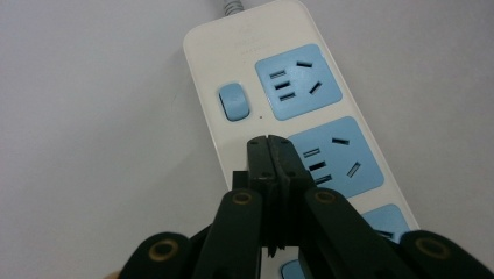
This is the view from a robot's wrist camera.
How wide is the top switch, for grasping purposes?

1.2 centimeters

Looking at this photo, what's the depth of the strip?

13.4 centimeters

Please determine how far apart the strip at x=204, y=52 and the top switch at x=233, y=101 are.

3.4 centimeters

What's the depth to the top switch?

12.3 centimeters

